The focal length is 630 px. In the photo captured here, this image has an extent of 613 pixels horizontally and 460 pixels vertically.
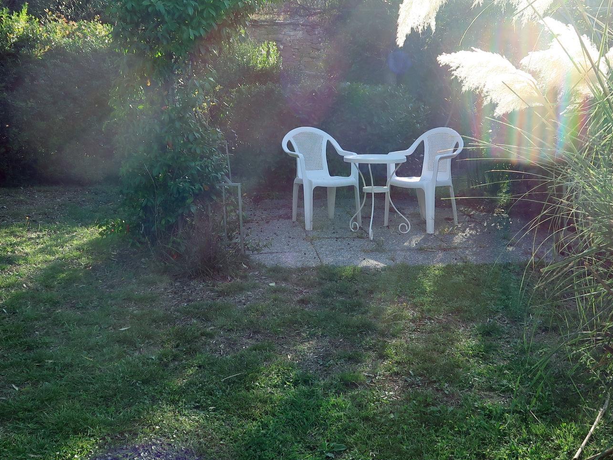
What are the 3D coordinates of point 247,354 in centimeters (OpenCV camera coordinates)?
(-30, 63, 325)

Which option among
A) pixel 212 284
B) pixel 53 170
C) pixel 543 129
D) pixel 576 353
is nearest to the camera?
pixel 576 353

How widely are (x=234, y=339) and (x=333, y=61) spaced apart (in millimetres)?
6868

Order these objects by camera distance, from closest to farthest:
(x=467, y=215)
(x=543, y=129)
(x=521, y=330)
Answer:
(x=543, y=129)
(x=521, y=330)
(x=467, y=215)

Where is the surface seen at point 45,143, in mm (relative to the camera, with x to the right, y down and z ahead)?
(-3035, -1020, 7406)

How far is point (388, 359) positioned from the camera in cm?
322

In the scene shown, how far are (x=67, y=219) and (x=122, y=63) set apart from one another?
1.85 meters

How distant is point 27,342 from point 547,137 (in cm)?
279

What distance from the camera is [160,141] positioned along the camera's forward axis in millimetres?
4763

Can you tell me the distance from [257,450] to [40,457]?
79 cm

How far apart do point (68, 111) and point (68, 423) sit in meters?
5.45

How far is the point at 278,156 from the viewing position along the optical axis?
6.92 metres

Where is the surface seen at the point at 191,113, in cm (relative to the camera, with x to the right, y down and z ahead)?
(-88, -90, 479)

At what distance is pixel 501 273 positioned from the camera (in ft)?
14.6

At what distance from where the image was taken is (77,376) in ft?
9.95

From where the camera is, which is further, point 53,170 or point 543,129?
point 53,170

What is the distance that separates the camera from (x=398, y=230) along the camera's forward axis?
5826mm

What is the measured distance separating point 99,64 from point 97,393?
5.40 meters

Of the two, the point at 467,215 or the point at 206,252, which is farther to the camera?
the point at 467,215

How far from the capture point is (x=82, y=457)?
2.41 m

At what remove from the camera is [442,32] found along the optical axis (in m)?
8.01

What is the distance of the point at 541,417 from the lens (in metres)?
2.65

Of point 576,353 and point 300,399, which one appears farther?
point 300,399
